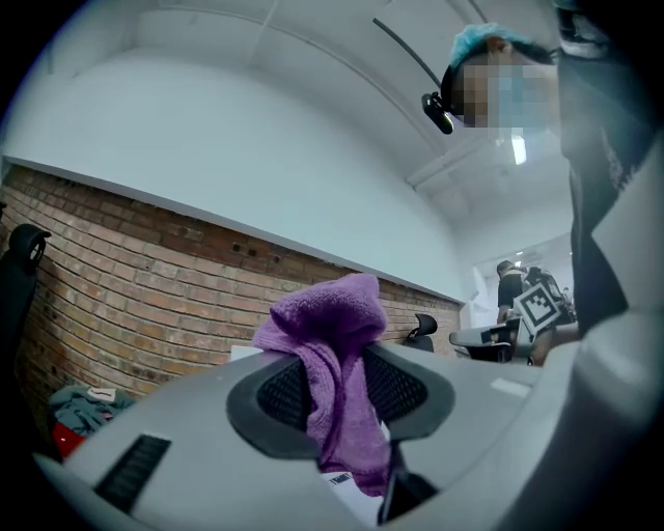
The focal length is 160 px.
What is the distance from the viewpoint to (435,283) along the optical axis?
1.451m

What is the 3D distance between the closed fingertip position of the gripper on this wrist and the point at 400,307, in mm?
1273

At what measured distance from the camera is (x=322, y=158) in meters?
0.930

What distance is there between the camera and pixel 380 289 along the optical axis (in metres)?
1.118

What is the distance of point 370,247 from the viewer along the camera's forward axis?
0.956m

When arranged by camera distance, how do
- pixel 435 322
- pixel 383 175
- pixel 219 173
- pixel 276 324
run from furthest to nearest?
pixel 383 175, pixel 435 322, pixel 219 173, pixel 276 324

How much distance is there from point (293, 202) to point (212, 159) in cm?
42.9

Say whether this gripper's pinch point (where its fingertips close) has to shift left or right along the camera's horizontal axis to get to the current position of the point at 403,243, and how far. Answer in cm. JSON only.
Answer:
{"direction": "right", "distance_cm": 55.3}

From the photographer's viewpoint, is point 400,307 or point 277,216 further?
point 400,307

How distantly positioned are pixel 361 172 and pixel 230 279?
1.183 m

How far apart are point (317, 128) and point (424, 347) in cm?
197.5

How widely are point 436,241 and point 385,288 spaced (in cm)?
120.8

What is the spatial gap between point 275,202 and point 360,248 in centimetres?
51.4

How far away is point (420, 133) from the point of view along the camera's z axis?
1450 millimetres

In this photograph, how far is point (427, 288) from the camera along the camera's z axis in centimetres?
131.7

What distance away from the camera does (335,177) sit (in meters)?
0.947

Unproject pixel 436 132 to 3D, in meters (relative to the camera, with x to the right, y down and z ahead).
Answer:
(1.293, -1.675, 1.440)

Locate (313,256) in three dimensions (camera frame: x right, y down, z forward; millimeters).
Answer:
(-115, -38, 863)

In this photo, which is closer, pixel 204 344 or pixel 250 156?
pixel 204 344

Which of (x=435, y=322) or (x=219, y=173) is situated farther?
(x=435, y=322)

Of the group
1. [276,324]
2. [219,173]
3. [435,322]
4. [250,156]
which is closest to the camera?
[276,324]

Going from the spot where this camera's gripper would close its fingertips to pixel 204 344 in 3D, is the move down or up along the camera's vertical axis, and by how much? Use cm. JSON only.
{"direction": "down", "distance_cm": 25.9}

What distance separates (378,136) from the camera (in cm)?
159.2

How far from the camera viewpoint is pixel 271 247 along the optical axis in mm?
735

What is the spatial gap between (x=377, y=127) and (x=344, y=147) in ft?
2.801

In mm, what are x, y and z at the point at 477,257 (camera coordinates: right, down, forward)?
(2549, -102, 2231)

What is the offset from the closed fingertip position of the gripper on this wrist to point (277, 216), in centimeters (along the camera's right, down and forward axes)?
(-25.4, -25.8, 53.2)
